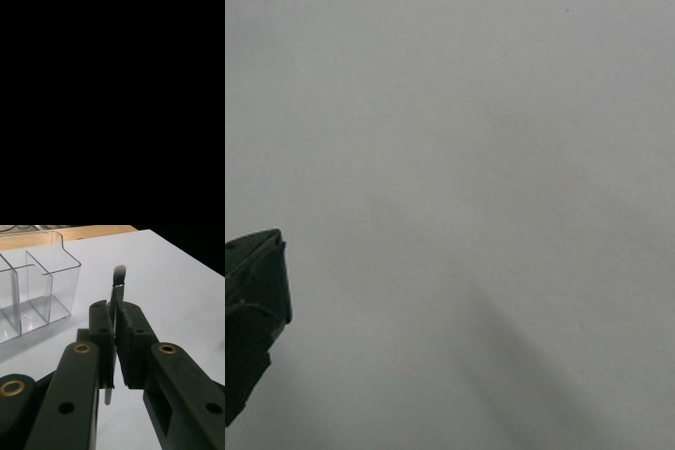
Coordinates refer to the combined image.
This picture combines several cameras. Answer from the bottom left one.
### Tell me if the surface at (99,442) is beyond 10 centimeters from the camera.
Yes

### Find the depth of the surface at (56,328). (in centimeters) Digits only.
28.5

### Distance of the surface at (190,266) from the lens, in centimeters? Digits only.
55.2

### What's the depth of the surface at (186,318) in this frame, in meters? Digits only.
0.390

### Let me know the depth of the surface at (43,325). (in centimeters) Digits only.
27.7

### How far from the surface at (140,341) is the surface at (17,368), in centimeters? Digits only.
18.9

